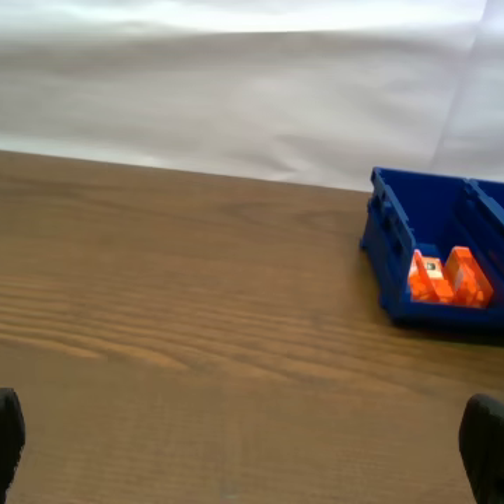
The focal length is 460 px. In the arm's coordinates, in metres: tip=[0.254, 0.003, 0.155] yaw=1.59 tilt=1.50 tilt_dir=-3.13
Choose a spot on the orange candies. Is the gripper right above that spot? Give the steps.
Orange candies: at (448, 275)
Spot straight below the gripper: below the image
Offset right in the image ≈ 0.192 m
Offset up in the image ≈ 0.288 m
Image right, in the arm's axes = (cos(yaw), sin(yaw)) = (cos(1.59), sin(1.59)) = (-0.019, 1.000)
Image up, in the arm's axes = (-sin(yaw), cos(yaw)) = (-1.000, -0.019)
Move = offset right · image right + offset up · image up = 0.192 · (-0.019, 1.000) + 0.288 · (-1.000, -0.019) = (-0.292, 0.187) m
New position = tip + move = (0.254, 0.003) + (-0.292, 0.187) = (-0.038, 0.190) m
Length of the move = √((-0.292)² + 0.187²) = 0.347 m
Lined up (within 0.02 m)? 0.347 ≥ 0.02, so no
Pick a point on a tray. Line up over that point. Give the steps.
Tray: at (389, 266)
Spot straight below the gripper: below the image
Offset right in the image ≈ 0.129 m
Offset up in the image ≈ 0.268 m
Image right, in the arm's axes = (cos(yaw), sin(yaw)) = (cos(1.59), sin(1.59)) = (-0.019, 1.000)
Image up, in the arm's axes = (-sin(yaw), cos(yaw)) = (-1.000, -0.019)
Move = offset right · image right + offset up · image up = 0.129 · (-0.019, 1.000) + 0.268 · (-1.000, -0.019) = (-0.270, 0.124) m
New position = tip + move = (0.254, 0.003) + (-0.270, 0.124) = (-0.016, 0.127) m
Length of the move = √((-0.270)² + 0.124²) = 0.297 m
Lined up already (within 0.02 m)? 0.297 ≥ 0.02, so no
